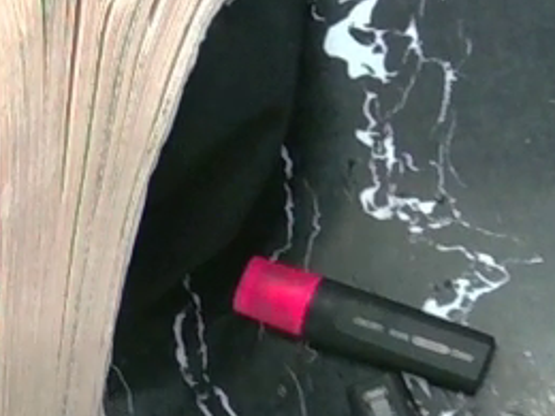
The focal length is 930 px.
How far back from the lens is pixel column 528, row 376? 0.386 m
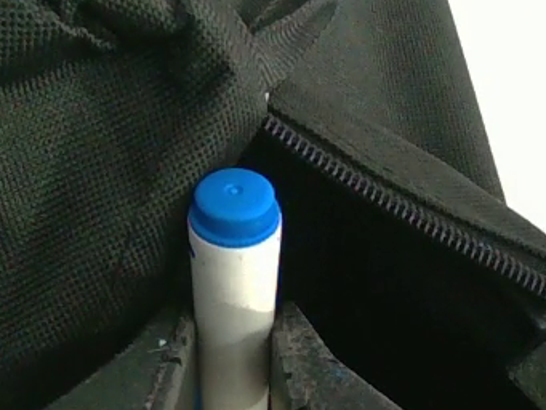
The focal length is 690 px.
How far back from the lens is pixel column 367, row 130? 0.136 m
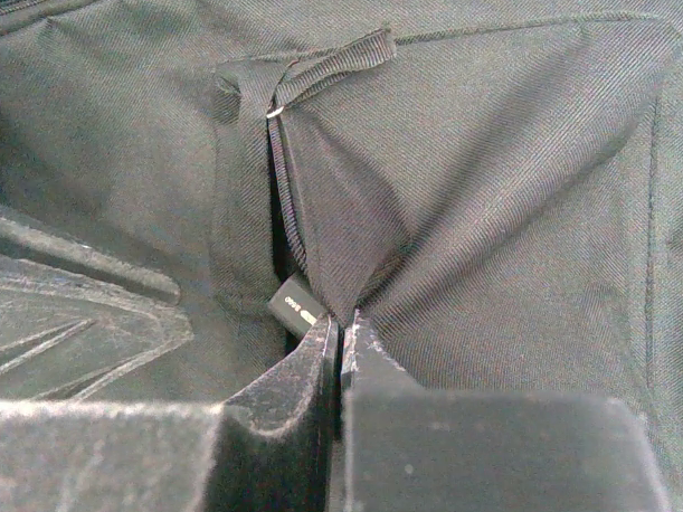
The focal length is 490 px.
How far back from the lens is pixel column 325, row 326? 0.127 m
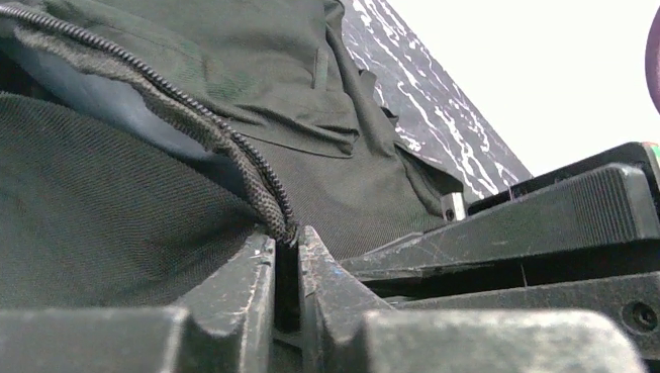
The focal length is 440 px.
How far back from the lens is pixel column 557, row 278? 0.141 m
